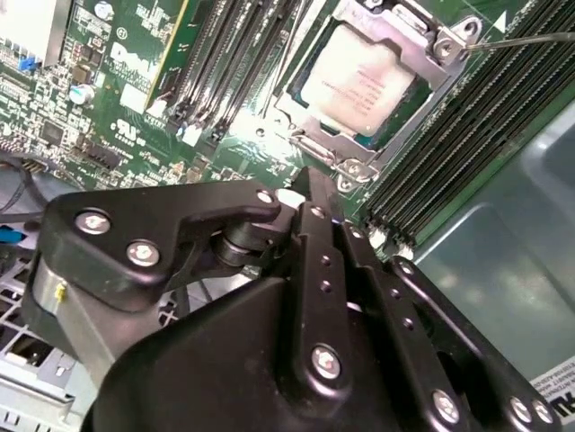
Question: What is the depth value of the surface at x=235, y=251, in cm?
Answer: 10.8 cm

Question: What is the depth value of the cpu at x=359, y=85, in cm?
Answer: 16.7 cm

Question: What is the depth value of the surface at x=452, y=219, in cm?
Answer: 20.6 cm

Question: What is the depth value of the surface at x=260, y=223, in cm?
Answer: 10.9 cm

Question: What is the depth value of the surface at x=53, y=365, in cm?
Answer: 20.2 cm

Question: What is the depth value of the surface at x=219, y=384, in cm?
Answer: 5.7 cm

